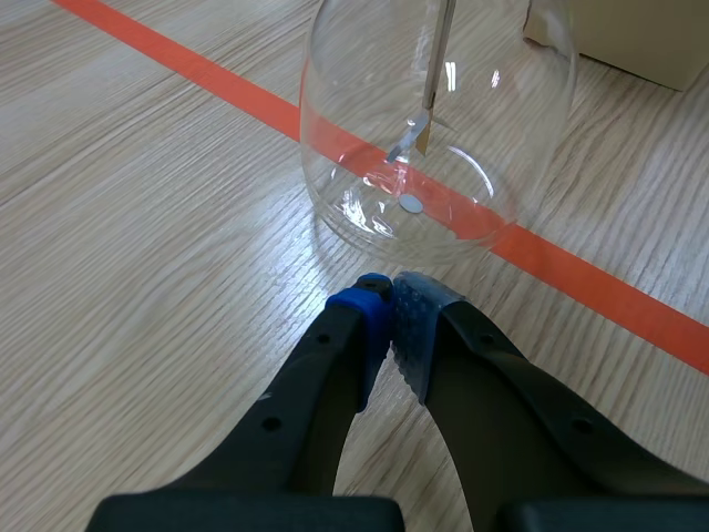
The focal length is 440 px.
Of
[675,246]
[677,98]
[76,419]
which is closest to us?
[76,419]

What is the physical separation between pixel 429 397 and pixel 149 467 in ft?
0.30

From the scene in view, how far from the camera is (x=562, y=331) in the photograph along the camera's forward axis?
0.16 m

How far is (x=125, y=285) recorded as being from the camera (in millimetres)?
171

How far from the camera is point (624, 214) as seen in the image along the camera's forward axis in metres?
0.19

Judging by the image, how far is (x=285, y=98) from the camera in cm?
23.3

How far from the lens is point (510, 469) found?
0.08m

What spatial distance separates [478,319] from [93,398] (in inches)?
5.18

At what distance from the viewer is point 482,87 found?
0.24 m

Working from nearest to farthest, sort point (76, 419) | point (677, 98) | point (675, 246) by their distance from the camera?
point (76, 419) → point (675, 246) → point (677, 98)

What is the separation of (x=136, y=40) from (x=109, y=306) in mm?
187

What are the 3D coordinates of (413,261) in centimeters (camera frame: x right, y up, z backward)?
(2.2, 0.6, -17.5)

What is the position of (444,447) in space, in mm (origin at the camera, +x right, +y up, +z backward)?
(28, -56, -141)

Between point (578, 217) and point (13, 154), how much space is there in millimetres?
269

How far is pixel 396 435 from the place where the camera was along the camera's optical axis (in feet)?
0.47

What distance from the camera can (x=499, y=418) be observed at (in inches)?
3.13

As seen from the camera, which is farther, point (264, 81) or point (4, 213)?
point (264, 81)

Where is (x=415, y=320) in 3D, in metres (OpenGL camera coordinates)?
(0.015, -0.012, -0.112)

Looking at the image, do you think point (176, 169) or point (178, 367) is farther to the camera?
point (176, 169)

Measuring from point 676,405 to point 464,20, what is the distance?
0.24 meters

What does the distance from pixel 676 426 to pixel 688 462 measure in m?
0.01

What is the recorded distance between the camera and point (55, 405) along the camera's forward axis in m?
0.15

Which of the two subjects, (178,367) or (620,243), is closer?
(178,367)
